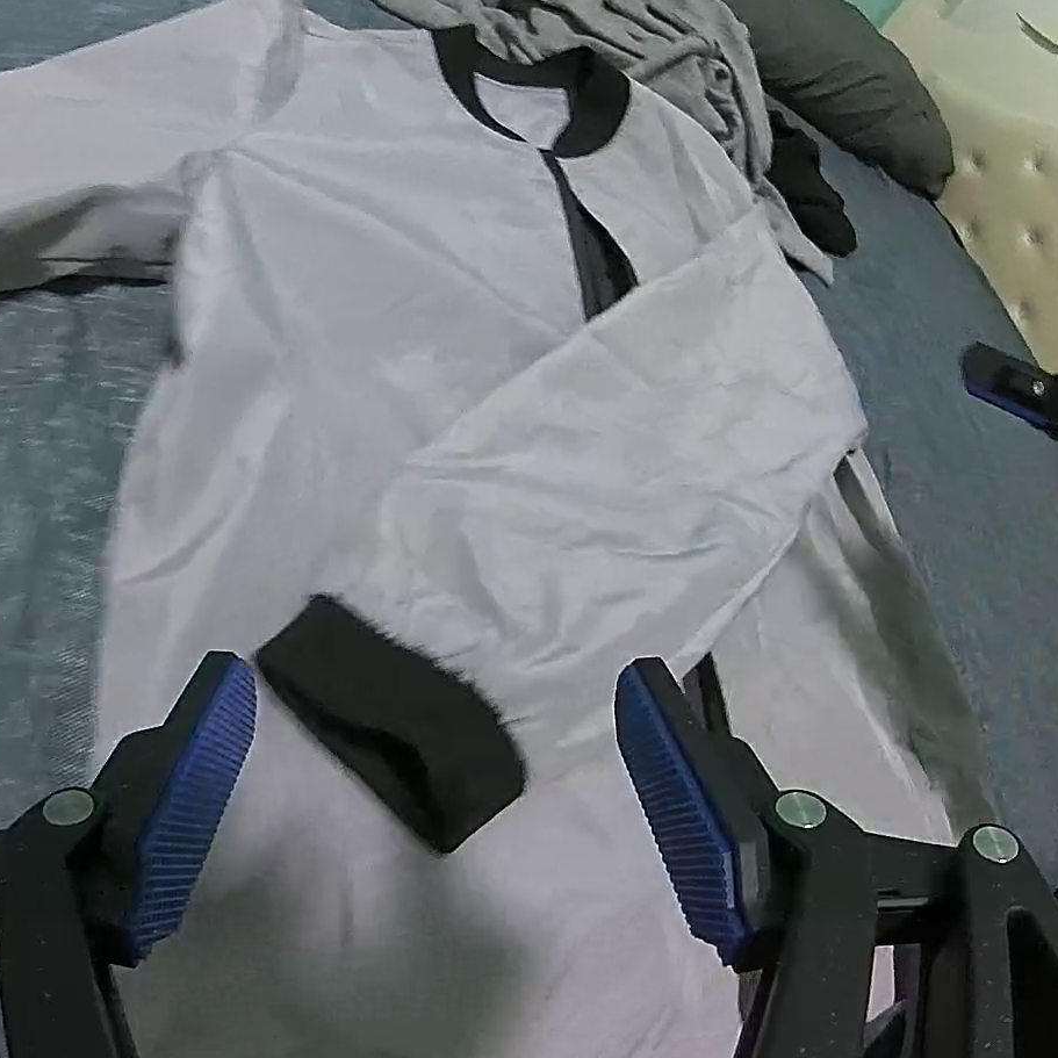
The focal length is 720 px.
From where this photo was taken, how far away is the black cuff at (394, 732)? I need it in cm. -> ~21.6 cm
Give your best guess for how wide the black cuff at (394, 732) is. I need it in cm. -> ~4.7 cm
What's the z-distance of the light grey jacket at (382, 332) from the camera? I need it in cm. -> ~31.2 cm
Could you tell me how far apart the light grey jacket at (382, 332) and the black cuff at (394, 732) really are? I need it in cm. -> ~17.4 cm
